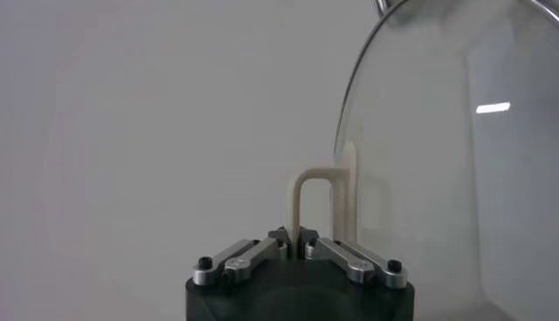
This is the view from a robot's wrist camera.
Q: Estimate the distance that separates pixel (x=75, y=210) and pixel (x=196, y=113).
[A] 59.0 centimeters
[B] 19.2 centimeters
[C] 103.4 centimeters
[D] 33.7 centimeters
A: D
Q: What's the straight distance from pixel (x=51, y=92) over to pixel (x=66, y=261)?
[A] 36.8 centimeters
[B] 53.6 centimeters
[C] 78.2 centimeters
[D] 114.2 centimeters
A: A
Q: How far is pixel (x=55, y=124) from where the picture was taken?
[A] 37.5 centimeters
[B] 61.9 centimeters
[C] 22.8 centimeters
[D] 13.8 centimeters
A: B
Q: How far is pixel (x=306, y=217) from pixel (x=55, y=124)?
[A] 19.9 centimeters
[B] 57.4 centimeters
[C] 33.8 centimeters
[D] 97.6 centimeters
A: B
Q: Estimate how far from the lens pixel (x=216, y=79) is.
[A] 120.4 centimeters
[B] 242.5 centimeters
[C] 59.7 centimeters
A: C
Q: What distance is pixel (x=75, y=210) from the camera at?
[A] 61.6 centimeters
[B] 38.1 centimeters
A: A
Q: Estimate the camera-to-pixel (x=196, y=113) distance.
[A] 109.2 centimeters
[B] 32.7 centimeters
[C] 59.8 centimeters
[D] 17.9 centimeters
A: C
